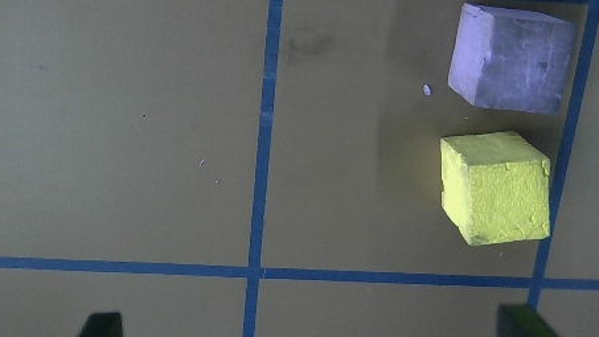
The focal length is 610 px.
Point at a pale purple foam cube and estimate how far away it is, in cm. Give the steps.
Position in the image: (511, 61)
Opposite edges: (455, 49), (568, 71)
Apparent span = √((568 - 455)² + (71 - 49)²) = 115 px
Actual span ≈ 7.5 cm
Depth = focal length · actual span / apparent span = 610 · 7.5 / 115 = 39.8 cm
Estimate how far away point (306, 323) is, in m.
0.514
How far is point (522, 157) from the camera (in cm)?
42.3
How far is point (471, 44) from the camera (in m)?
0.422
